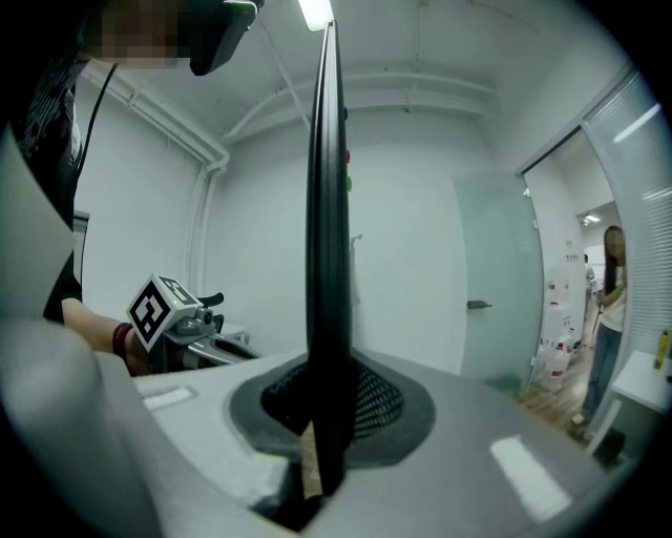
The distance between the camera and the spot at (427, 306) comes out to 1.34 meters.
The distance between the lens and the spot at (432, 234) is 1.37 meters.
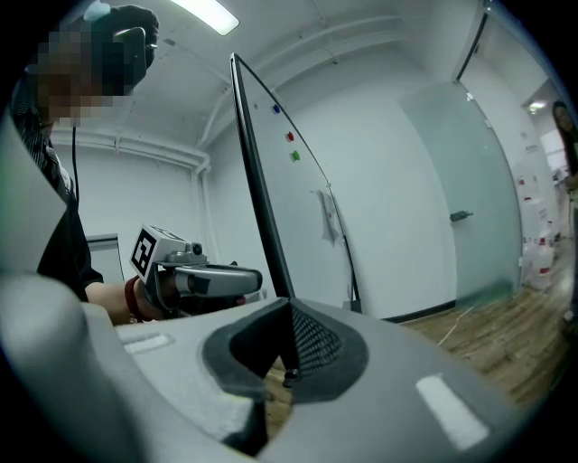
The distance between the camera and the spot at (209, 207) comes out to 2.05 meters.
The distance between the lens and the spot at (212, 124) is 1.69 meters.
